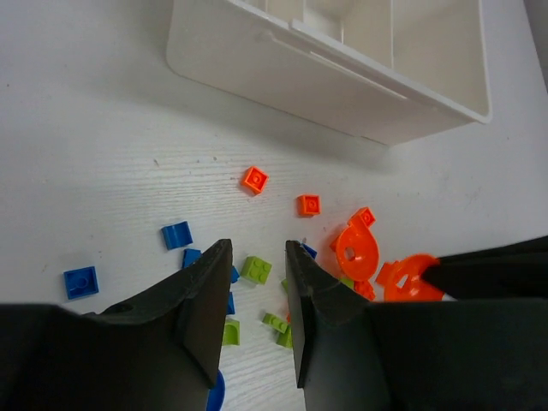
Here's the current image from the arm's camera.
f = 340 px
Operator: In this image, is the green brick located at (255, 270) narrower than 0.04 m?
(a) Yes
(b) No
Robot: (a)
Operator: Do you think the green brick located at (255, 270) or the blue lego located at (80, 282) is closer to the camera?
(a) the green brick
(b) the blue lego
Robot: (b)
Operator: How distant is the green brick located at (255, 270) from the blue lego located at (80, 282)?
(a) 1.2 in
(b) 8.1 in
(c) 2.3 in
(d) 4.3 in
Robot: (d)
